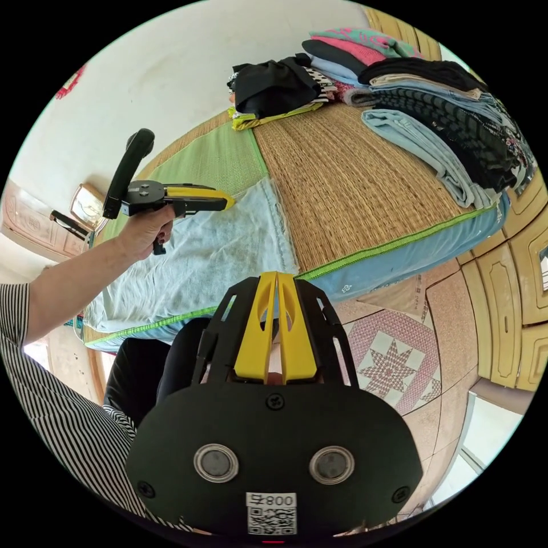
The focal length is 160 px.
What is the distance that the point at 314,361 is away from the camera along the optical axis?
63mm

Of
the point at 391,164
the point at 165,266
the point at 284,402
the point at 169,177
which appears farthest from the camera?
the point at 169,177

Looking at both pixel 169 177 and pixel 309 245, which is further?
pixel 169 177

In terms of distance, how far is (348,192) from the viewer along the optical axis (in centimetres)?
25.6

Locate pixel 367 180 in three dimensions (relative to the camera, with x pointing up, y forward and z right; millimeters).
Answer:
(193, 250, 180)

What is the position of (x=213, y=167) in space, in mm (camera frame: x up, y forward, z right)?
(340, 399, -190)

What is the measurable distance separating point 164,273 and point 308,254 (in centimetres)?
33.8

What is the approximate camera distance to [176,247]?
1.124 feet

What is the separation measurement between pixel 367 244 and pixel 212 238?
292 millimetres

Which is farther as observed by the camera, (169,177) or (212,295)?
(169,177)

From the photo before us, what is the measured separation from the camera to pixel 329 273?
0.233 metres

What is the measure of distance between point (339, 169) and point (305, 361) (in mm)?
359

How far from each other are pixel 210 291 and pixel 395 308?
0.814 m

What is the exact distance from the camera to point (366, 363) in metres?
0.670

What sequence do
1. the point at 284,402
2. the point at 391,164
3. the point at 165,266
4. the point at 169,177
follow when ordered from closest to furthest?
the point at 284,402 < the point at 391,164 < the point at 165,266 < the point at 169,177

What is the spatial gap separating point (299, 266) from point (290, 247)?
36 millimetres

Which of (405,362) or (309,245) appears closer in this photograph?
(309,245)

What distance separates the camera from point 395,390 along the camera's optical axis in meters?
0.588

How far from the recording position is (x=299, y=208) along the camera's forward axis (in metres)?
0.276

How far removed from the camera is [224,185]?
357mm

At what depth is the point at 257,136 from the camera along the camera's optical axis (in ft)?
1.274

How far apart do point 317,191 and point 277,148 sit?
0.209 m

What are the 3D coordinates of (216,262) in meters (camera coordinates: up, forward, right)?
(0.032, 0.295, -0.114)
